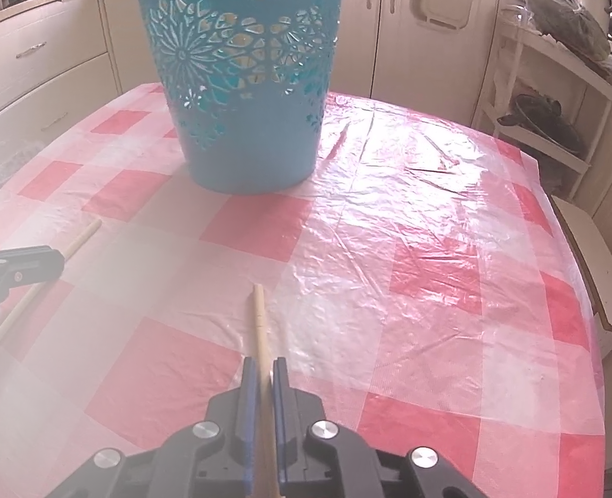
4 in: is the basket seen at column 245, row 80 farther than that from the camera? yes
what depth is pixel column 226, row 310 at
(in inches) 5.7
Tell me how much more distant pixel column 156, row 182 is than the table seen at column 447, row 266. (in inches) 1.7
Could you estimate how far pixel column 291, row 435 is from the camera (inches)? 2.9
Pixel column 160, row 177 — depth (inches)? 8.7
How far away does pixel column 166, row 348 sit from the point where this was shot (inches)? 5.0
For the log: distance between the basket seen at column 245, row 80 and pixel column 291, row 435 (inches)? 6.2
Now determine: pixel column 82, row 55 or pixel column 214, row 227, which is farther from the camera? pixel column 82, row 55
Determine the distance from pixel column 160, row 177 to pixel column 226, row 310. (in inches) 5.3
